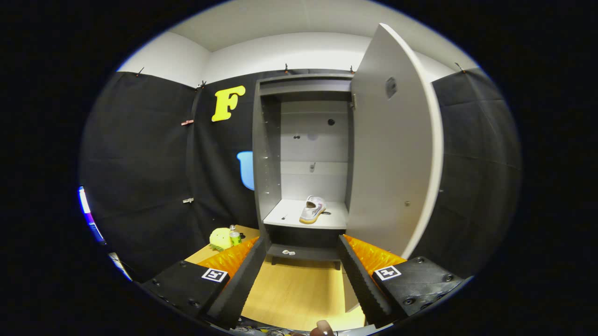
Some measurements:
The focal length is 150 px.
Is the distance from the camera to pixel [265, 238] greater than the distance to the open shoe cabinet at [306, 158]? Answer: No.
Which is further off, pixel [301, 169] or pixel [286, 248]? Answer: pixel [301, 169]
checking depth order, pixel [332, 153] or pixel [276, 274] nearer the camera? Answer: pixel [276, 274]
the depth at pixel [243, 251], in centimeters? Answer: 11.0
